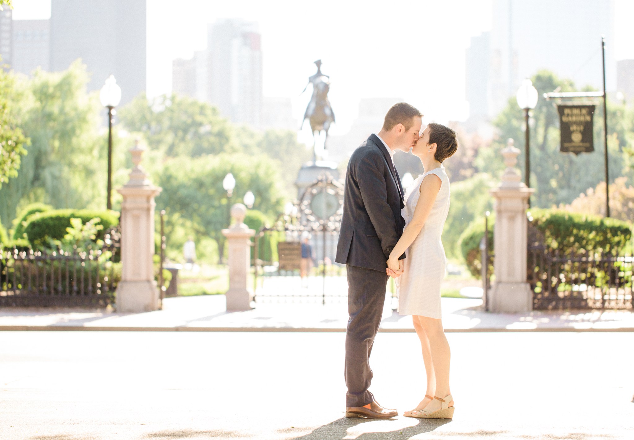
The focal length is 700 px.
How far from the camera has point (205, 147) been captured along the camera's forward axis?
248 feet

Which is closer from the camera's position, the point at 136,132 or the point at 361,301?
the point at 361,301

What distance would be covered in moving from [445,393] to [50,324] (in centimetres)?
777

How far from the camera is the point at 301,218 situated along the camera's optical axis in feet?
94.9

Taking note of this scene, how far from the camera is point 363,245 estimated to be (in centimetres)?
471

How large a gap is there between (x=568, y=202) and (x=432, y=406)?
47.4m

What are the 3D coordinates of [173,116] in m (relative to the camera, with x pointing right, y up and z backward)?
(-15.39, 11.15, -75.56)

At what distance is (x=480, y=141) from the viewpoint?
72.9 meters

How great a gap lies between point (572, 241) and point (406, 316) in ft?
11.7

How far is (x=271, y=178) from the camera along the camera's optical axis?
43812mm

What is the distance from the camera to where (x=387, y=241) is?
4.69 m

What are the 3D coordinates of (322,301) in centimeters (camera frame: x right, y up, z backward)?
(11, -176, -1529)

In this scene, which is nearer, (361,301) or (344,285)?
(361,301)

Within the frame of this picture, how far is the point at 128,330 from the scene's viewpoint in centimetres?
1051

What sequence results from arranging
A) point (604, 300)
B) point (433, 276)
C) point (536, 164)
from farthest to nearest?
point (536, 164)
point (604, 300)
point (433, 276)

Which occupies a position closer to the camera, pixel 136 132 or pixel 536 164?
pixel 536 164

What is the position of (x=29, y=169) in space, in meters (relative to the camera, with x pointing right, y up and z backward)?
(-11.59, 2.04, -28.45)

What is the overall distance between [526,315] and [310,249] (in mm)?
11423

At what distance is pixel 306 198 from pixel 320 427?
943 inches

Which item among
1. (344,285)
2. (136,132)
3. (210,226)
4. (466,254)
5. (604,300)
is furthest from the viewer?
(136,132)

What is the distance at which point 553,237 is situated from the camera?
13.3m

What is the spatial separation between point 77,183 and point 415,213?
87.1 ft

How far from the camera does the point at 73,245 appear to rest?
43.7ft
